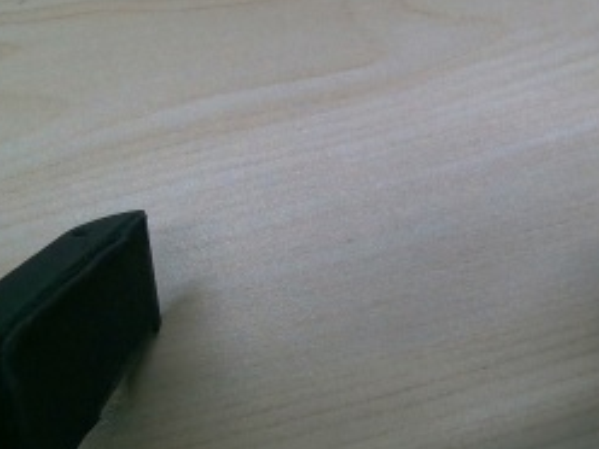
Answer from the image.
Along the viewing direction, how far away is pixel (x=146, y=143)?
[1] 5.8 centimetres
[2] 8.4 centimetres
[3] 12.3 centimetres
[4] 3.9 centimetres

[3]

How far does the camera sit from pixel (x=356, y=240)?
[1] 2.6 centimetres
[2] 4.2 centimetres
[3] 10.7 centimetres
[4] 6.7 centimetres

[3]

Which is nearer to the camera, would you say: pixel (x=563, y=37) or pixel (x=503, y=394)?
[1] pixel (x=563, y=37)
[2] pixel (x=503, y=394)

[2]

distance pixel (x=503, y=394) and pixel (x=563, y=37)
[1] 12.9 centimetres
[2] 8.8 centimetres

[2]

Quick one: pixel (x=71, y=30) or pixel (x=300, y=305), which is farther out from the camera?
[1] pixel (x=300, y=305)
[2] pixel (x=71, y=30)

[2]

how far away is pixel (x=365, y=182) from the camera in this shot
[1] 24.5 centimetres
[2] 5.1 centimetres
[3] 11.2 centimetres

[3]

